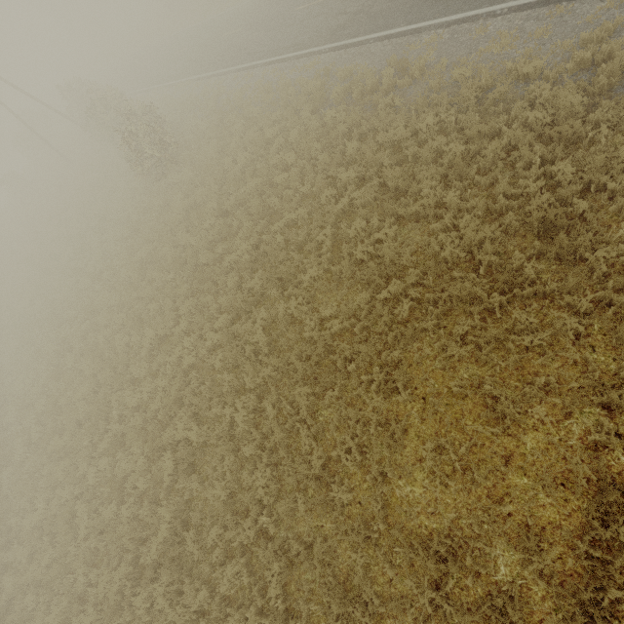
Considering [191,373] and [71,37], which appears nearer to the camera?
[191,373]

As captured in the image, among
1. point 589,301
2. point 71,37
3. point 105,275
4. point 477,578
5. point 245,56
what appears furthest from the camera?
point 71,37

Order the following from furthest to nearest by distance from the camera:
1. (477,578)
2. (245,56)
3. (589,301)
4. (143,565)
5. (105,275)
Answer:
(245,56)
(105,275)
(143,565)
(589,301)
(477,578)

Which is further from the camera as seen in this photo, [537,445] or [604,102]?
[604,102]

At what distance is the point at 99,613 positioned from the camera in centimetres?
799

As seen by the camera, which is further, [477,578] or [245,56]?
[245,56]

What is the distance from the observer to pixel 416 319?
24.1ft

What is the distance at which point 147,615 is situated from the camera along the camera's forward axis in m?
7.37

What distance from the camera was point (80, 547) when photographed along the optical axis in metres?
9.37

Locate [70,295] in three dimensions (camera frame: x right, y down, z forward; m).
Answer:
(-13.28, -0.89, 17.17)

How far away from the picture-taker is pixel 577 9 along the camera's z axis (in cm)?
845

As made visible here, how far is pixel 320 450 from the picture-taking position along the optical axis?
720cm

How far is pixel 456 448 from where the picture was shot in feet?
19.5

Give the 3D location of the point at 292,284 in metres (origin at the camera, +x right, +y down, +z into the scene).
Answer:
(-0.61, -0.85, 9.53)

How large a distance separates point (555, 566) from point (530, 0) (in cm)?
1398

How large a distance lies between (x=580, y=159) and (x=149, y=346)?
13.6 m

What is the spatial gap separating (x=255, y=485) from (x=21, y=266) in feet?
87.2

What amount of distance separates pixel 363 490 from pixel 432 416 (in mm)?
2091

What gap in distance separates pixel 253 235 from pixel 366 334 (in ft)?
19.2

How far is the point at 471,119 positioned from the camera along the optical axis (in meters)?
8.59

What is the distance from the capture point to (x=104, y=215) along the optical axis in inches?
730
